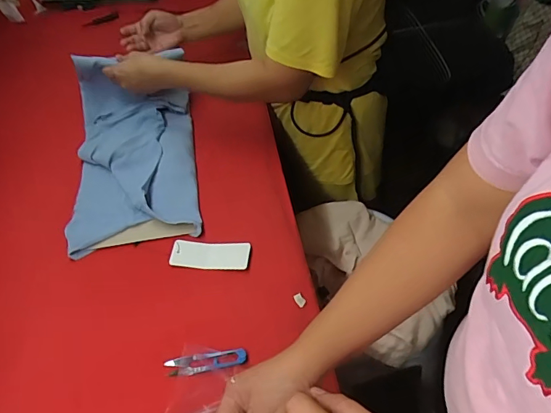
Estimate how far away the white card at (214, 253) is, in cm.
65.2
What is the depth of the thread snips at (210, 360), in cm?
54.9
